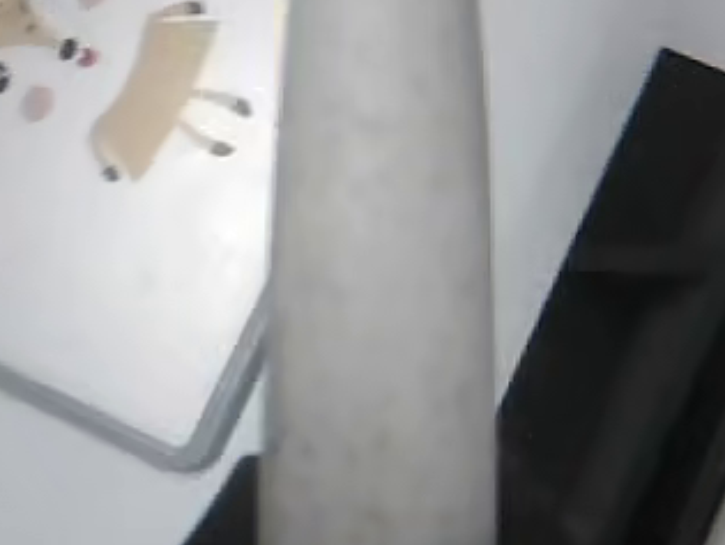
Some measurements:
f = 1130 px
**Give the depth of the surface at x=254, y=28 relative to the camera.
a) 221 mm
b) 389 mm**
b

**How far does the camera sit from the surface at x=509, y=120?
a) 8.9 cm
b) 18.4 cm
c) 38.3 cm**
c

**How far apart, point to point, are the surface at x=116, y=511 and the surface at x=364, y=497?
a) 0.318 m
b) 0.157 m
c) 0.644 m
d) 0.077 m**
a

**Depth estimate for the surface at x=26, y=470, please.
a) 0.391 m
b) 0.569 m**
a

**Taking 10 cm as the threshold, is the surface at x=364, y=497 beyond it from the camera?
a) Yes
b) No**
b

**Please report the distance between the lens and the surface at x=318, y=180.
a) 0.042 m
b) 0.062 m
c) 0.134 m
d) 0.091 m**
d

